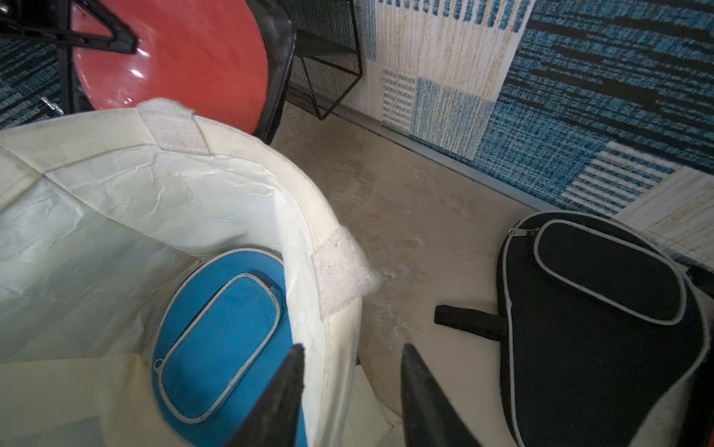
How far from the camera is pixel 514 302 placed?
1.021 ft

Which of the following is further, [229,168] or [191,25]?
[191,25]

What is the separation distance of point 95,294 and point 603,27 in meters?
0.57

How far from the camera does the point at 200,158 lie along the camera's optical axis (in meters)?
0.20

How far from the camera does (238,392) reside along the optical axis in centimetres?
25.8

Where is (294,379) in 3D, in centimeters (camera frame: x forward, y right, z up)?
(8.4, -2.0, -5.0)

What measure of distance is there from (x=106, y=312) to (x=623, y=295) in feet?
1.90

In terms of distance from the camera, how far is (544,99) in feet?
1.08

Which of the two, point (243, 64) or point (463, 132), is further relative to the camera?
point (463, 132)

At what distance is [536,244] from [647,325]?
13.0cm

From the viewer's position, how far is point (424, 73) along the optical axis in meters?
0.41

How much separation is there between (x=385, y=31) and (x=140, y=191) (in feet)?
1.32

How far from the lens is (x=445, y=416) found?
6.6 cm

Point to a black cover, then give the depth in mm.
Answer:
[598, 329], 285 mm

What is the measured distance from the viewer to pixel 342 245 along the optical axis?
5.50 inches

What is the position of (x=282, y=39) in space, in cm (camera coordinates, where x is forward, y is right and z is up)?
(26.2, -7.4, 17.8)

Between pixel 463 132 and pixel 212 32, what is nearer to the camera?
pixel 212 32

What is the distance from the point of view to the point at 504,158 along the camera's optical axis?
42.1 cm
